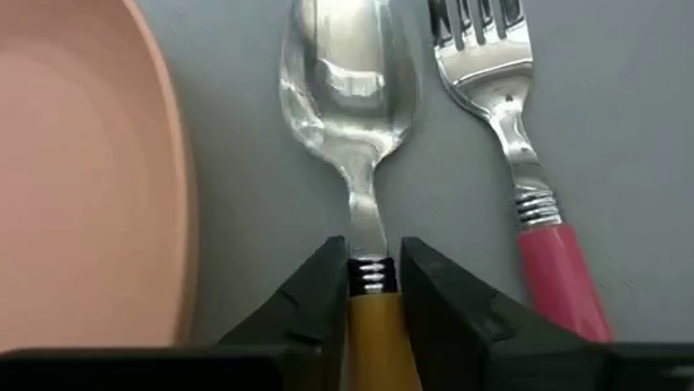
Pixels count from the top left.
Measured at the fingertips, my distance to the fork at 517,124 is 55 millimeters.
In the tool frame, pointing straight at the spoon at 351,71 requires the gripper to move up.
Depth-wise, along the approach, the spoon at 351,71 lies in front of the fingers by 34 millimeters.
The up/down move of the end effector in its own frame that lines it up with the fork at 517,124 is 30 millimeters up.
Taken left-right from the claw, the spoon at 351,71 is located 8 millimeters left.
